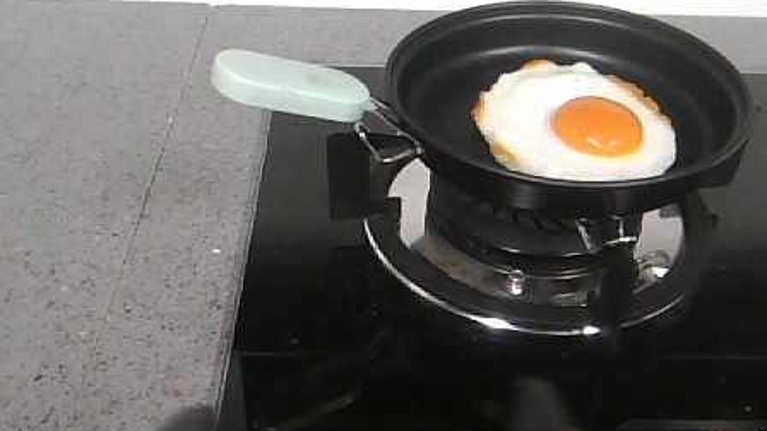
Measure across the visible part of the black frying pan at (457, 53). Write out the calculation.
Real size ≈ 22.0 cm
Edge pixels: (217, 55), (747, 137)
Size in the image = sqrt((747 - 217)^2 + (137 - 55)^2) = 536 px
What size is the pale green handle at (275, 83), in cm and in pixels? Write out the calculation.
Real size ≈ 6.3 cm
Edge pixels: (213, 71), (368, 102)
Size in the image = sqrt((368 - 213)^2 + (102 - 71)^2) = 158 px
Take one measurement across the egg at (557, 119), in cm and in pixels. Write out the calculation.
Real size ≈ 9.1 cm
Edge pixels: (473, 116), (671, 125)
Size in the image = sqrt((671 - 473)^2 + (125 - 116)^2) = 198 px
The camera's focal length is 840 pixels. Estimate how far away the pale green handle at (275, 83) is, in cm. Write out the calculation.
Distance = focal length * real size / size in the image = 840 * 6.3 / 158 = 33.5 cm
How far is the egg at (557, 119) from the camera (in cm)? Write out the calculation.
Distance = focal length * real size / size in the image = 840 * 9.1 / 198 = 38.6 cm
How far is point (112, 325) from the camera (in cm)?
38.8
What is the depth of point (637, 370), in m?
0.370
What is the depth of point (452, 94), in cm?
42.3
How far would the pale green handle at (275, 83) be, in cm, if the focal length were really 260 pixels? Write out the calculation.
Distance = focal length * real size / size in the image = 260 * 6.3 / 158 = 10.4 cm
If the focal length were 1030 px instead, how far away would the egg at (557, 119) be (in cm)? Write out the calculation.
Distance = focal length * real size / size in the image = 1030 * 9.1 / 198 = 47.3 cm
